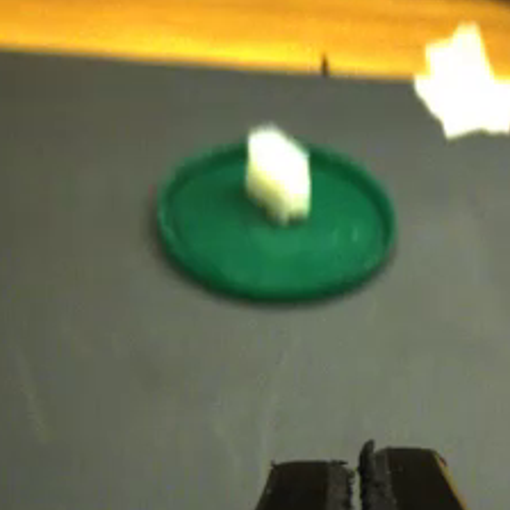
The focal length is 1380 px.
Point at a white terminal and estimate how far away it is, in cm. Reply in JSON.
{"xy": [281, 185], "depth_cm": 44.9}
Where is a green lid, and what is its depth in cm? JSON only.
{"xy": [219, 233], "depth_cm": 44.6}
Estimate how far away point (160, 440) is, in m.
0.366
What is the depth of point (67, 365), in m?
0.386
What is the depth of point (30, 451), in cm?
35.8
